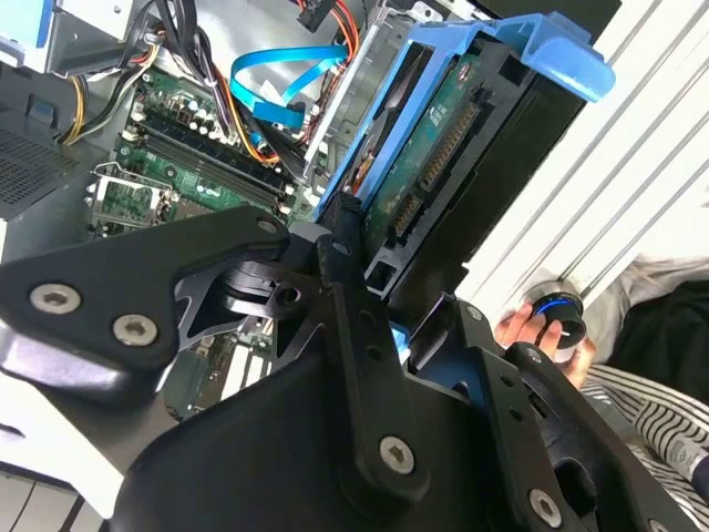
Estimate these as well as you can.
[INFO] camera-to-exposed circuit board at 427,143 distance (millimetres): 128
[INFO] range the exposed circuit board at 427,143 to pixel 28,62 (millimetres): 234
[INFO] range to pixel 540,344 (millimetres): 473
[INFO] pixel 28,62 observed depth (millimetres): 234
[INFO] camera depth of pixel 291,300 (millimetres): 110
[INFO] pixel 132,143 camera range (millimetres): 391
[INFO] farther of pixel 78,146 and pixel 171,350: pixel 78,146
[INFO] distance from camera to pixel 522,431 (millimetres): 79
